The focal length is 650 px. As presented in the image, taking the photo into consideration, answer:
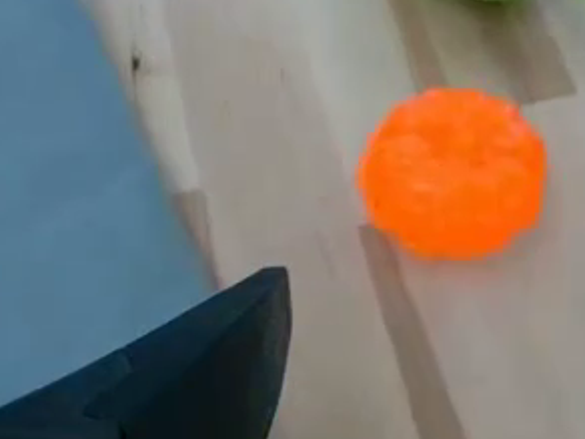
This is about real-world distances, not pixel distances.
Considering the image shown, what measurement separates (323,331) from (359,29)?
105mm

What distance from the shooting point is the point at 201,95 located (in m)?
0.223

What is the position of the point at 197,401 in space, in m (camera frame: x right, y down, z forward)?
(-0.010, 0.020, 0.078)

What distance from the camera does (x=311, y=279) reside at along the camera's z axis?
20.1cm

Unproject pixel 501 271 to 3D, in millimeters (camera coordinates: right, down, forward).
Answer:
(65, 16, 196)

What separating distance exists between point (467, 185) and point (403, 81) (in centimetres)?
6.5

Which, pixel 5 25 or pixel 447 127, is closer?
pixel 447 127

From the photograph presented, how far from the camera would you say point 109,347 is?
7.37 inches

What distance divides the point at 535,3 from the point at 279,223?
123 millimetres

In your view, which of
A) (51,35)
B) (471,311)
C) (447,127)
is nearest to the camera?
(447,127)

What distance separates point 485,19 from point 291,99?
7.6 centimetres

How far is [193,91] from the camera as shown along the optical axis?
0.732ft

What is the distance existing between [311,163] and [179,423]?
0.145 metres

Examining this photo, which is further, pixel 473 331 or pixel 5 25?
pixel 5 25

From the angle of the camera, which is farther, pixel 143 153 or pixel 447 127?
pixel 143 153

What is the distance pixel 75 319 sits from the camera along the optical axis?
0.624 ft

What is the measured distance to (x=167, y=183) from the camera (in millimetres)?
214

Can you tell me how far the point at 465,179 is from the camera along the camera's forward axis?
165 mm

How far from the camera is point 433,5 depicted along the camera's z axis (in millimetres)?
225

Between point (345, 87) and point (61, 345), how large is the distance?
115 millimetres

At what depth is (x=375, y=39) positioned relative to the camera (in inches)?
8.80

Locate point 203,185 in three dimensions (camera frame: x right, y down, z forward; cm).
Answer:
(-2.7, -1.1, 21.3)

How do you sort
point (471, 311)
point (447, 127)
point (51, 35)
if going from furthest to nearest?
point (51, 35) → point (471, 311) → point (447, 127)
